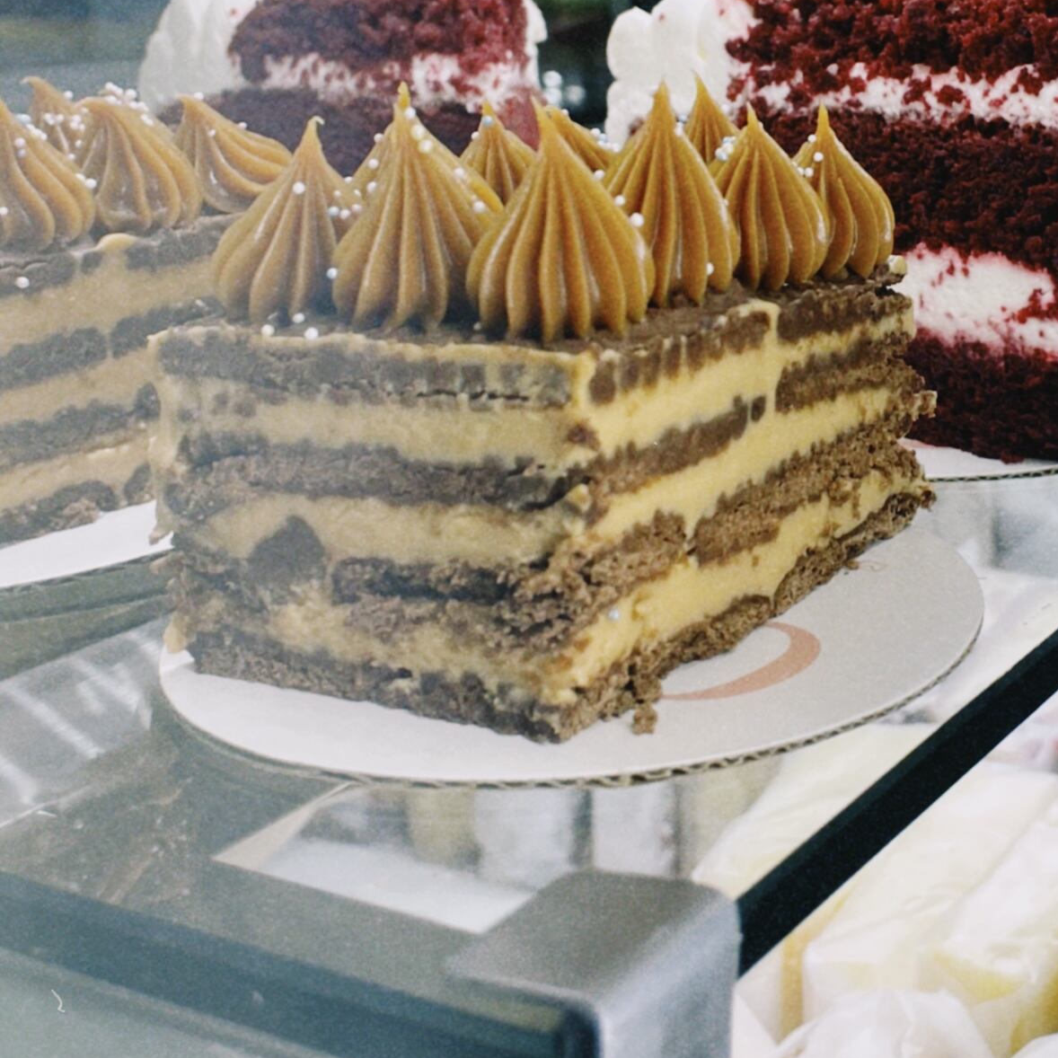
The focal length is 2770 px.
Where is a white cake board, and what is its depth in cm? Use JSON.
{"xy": [696, 709], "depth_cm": 44.1}
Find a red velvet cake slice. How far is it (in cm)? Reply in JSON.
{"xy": [951, 167], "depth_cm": 63.4}
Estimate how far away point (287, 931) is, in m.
0.375
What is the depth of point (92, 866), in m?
0.391
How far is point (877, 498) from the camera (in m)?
0.525
